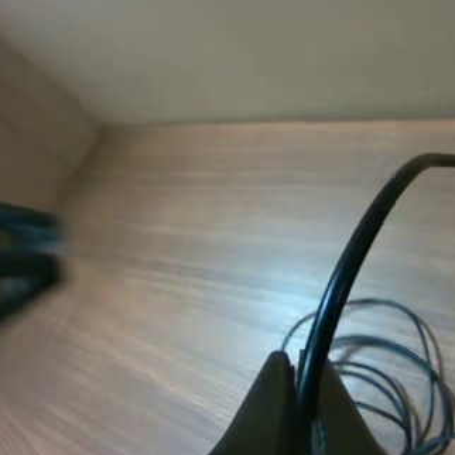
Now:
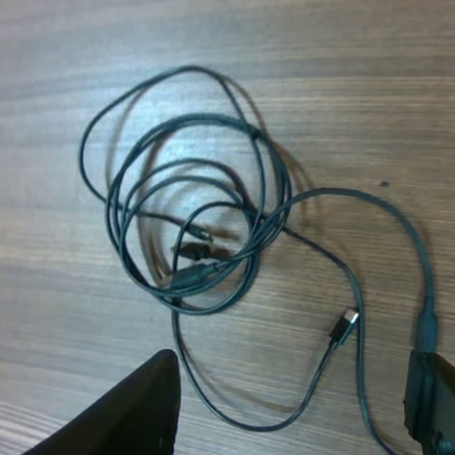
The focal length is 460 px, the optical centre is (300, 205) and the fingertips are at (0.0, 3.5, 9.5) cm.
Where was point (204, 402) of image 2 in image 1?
out of view
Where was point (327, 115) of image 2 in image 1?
out of view
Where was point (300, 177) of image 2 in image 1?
out of view
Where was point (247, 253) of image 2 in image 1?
out of view
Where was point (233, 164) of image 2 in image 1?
[408, 390]
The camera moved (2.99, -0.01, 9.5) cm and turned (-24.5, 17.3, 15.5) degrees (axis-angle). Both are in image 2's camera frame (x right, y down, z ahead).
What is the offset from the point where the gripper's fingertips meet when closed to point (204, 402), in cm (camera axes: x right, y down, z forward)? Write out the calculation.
In image 1: out of view, so can't triangulate
Estimated depth ≈ 32.9 cm
Right of the camera = (x − centre x) × depth / focal length = (204 − 300) × 32.9 / 460 = -6.9 cm
Down from the camera = (y − centre y) × depth / focal length = (402 − 205) × 32.9 / 460 = 14.1 cm
From the fingertips = (right, down, depth) − fingertips = (-6.9, 14.1, 32.9) − (0.0, 3.5, 9.5) = (-6.9, 10.6, 23.4) cm
Is that point where the fingertips would close? no
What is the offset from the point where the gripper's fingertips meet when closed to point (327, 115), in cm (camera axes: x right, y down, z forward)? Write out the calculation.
In image 1: out of view, so can't triangulate
Estimated depth ≈ 30.8 cm
Right of the camera = (x − centre x) × depth / focal length = (327 − 300) × 30.8 / 460 = 1.8 cm
Down from the camera = (y − centre y) × depth / focal length = (115 − 205) × 30.8 / 460 = -6.0 cm
From the fingertips = (right, down, depth) − fingertips = (1.8, -6.0, 30.8) − (0.0, 3.5, 9.5) = (1.8, -9.5, 21.3) cm
Is that point where the fingertips would close? no
